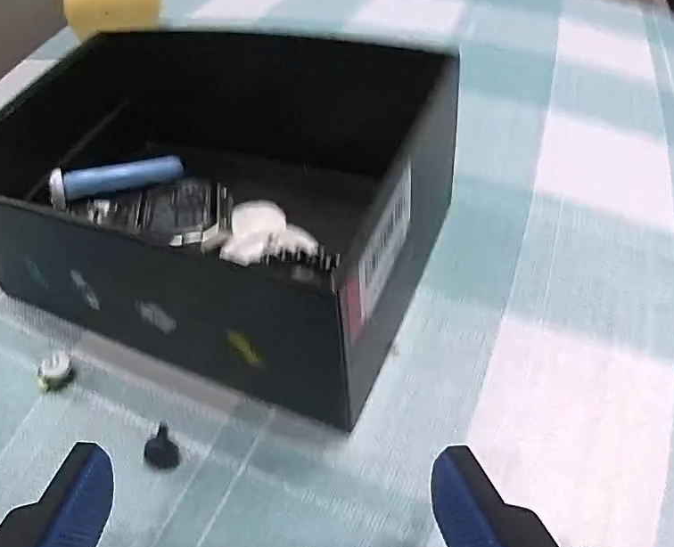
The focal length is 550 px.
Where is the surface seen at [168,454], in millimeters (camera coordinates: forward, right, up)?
(165, -54, -59)

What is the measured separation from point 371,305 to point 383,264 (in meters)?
0.011

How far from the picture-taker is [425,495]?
0.155 m

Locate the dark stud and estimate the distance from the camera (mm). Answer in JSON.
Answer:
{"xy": [161, 449], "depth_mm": 165}

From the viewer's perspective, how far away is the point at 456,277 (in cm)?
20.9

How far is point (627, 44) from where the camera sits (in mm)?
344

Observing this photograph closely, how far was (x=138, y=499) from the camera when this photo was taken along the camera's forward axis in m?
0.158

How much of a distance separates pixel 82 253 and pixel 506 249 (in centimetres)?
15.9

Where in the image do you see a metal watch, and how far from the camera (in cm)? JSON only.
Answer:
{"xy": [184, 213], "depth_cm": 21.7}

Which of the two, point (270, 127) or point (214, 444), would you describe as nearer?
point (214, 444)

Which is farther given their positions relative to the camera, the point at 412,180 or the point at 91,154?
the point at 91,154

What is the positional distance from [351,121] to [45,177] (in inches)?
5.56

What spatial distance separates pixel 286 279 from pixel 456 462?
0.054 meters

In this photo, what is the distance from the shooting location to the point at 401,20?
1.214 feet

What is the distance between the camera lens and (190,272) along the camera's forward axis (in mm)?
135

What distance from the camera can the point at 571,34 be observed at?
35.0 centimetres

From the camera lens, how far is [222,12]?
1.356ft

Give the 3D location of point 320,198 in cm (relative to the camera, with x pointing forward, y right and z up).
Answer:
(24.1, -0.7, 3.3)

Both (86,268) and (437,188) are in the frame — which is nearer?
(86,268)
